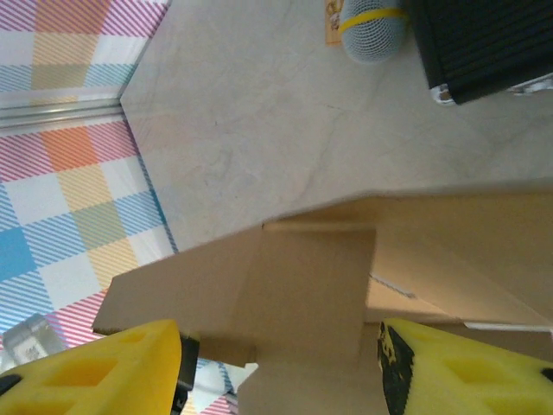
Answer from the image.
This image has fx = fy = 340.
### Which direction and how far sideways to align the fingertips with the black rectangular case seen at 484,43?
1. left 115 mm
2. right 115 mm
2.

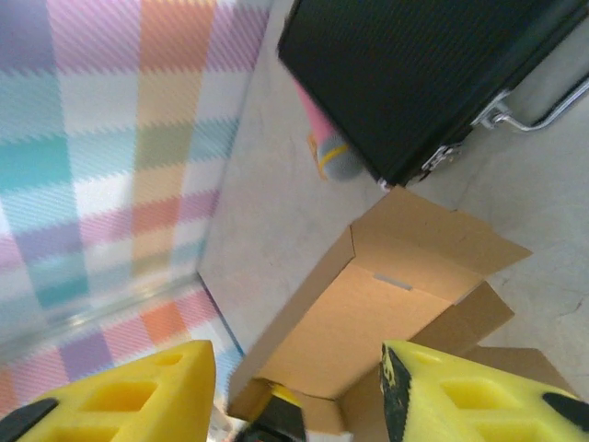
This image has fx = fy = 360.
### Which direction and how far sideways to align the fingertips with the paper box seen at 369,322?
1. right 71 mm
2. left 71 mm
1.

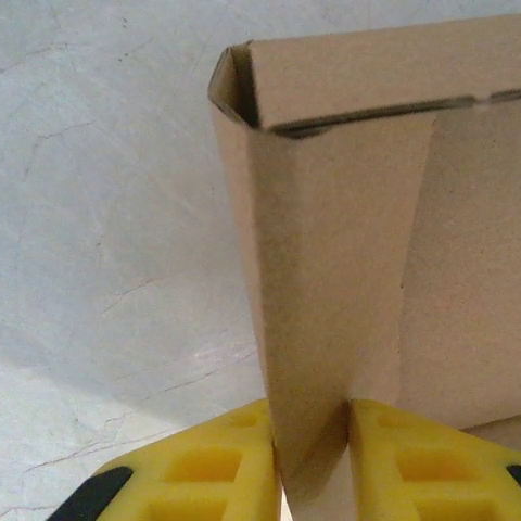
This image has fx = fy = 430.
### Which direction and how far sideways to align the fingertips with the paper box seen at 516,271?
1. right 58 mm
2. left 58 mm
1.

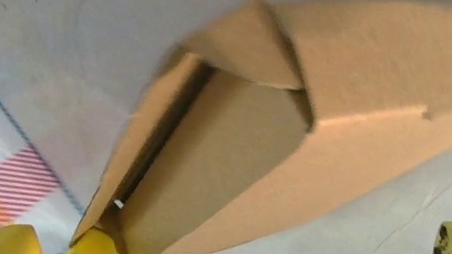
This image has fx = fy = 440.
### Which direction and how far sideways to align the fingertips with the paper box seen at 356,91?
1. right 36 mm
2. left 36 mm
1.

